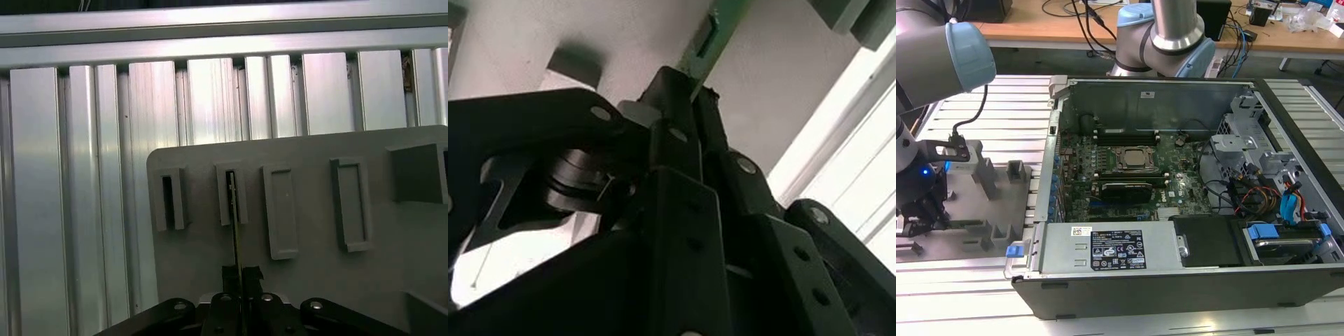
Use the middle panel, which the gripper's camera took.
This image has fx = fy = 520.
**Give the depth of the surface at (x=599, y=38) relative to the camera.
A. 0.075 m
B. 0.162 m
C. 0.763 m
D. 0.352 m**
B

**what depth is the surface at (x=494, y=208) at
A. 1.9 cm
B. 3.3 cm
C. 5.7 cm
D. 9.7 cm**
D

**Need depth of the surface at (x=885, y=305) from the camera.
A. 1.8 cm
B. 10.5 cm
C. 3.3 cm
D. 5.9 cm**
B

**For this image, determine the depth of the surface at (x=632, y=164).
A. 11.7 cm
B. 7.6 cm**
A

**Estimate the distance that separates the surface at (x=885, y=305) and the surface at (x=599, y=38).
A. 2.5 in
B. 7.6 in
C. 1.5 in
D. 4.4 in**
D

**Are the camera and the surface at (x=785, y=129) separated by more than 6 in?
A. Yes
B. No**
A

